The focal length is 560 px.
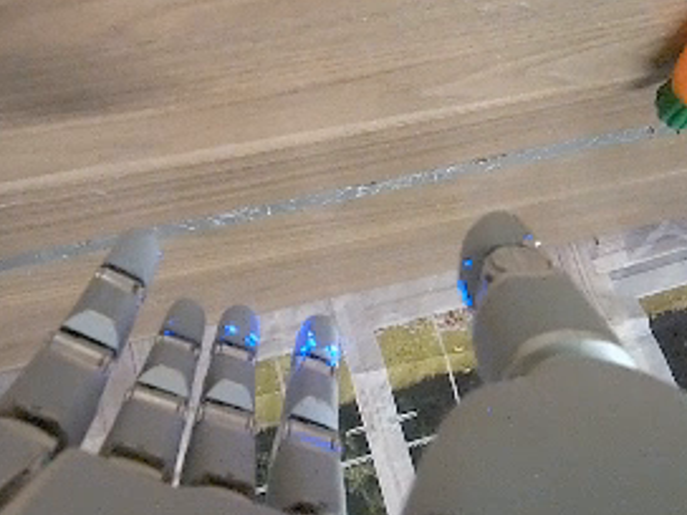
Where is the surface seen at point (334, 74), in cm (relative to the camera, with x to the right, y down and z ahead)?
(-0.6, -7.7, 27.9)

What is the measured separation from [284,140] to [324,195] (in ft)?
0.268

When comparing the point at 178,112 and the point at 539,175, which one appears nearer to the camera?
the point at 178,112

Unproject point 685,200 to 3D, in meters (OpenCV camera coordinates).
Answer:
(0.382, -0.052, 0.698)

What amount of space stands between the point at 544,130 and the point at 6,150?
0.325 metres

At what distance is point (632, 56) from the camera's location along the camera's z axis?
35.5 cm

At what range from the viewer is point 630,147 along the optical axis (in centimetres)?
48.9

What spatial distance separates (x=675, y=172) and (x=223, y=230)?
44.8 cm

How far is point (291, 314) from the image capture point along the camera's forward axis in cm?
63.0

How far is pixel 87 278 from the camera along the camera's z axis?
15.60 inches

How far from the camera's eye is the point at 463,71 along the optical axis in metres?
0.312

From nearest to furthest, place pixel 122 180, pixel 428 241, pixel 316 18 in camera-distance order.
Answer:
pixel 316 18 → pixel 122 180 → pixel 428 241

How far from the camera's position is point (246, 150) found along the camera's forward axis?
1.021 ft

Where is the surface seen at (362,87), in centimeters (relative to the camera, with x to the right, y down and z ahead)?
(0.7, -7.5, 29.3)

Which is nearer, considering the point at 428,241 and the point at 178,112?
the point at 178,112

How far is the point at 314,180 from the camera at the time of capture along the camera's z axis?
0.370m

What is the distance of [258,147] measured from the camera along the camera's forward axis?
1.027 feet

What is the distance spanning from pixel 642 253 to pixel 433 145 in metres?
0.509

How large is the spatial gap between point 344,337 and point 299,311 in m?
0.058

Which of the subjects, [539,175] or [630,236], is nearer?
[539,175]

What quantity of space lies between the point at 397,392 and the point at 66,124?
18.26 inches

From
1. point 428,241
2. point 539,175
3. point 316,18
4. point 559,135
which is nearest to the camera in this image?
point 316,18

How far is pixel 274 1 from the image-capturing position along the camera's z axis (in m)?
0.226
